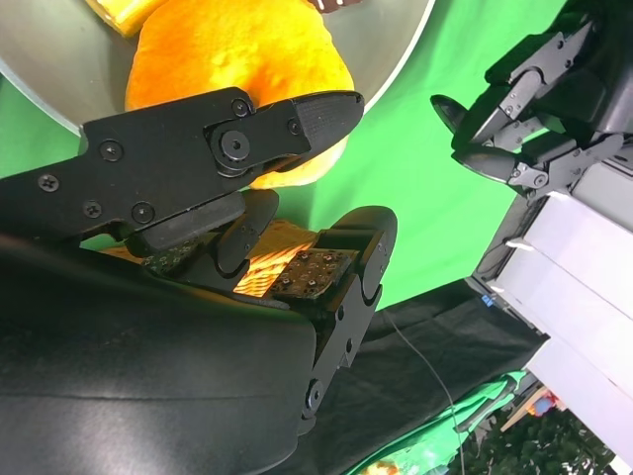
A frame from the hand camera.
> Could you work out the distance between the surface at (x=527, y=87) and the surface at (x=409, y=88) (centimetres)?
About 14.6 cm
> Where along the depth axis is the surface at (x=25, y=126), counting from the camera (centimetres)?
About 21.0 cm
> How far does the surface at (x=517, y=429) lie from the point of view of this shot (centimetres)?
About 369.3 cm
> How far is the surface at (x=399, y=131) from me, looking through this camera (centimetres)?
About 37.8 cm
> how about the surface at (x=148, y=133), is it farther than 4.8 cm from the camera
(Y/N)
Y
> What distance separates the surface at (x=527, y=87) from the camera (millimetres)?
About 222 mm
